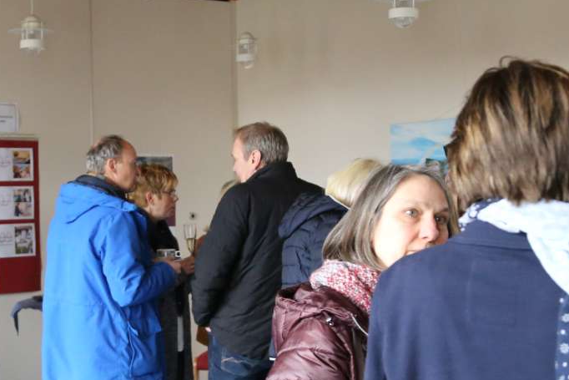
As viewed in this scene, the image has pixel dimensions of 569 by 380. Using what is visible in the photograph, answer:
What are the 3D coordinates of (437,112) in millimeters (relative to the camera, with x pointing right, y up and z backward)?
(996, 509, -7001)

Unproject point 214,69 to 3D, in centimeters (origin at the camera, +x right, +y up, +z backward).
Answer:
(-56, 95, -820)

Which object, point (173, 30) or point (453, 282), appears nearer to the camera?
point (453, 282)

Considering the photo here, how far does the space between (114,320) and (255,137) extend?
1.01m

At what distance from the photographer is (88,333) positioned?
4.33m

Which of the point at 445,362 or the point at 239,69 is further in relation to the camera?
the point at 239,69

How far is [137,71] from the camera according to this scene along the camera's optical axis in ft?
25.3

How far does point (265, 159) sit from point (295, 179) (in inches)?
6.3

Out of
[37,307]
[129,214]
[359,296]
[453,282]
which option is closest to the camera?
[453,282]

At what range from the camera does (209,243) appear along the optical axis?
14.8 ft

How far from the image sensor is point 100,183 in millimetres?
4355

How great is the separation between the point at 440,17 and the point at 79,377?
3799 mm

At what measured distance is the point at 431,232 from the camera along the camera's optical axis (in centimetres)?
220

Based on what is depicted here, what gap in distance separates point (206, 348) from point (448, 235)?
6.02 metres

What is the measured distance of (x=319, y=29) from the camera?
305 inches

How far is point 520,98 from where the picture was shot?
5.18 feet

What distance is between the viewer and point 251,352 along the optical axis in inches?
176

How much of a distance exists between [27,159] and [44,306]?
2.76m

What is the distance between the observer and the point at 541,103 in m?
1.57

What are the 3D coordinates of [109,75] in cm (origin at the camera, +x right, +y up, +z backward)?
(-129, 84, -755)

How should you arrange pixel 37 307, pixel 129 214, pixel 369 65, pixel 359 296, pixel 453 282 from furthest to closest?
pixel 369 65, pixel 37 307, pixel 129 214, pixel 359 296, pixel 453 282

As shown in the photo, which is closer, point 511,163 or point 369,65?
point 511,163

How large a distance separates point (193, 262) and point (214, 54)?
137 inches
